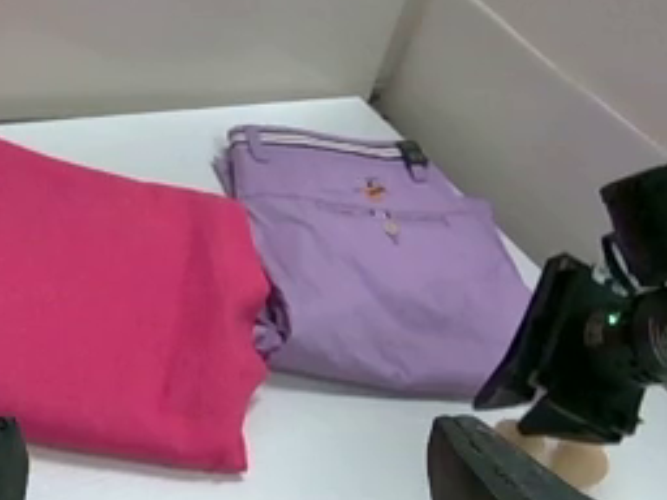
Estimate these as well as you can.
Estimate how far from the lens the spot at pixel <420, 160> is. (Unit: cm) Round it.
97 centimetres
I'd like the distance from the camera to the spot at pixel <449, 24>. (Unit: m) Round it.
1.07 metres
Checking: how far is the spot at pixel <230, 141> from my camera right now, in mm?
899 millimetres
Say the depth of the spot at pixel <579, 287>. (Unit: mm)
641 millimetres
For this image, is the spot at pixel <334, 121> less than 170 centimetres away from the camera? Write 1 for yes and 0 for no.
1
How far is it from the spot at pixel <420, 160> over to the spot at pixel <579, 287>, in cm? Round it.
36 centimetres
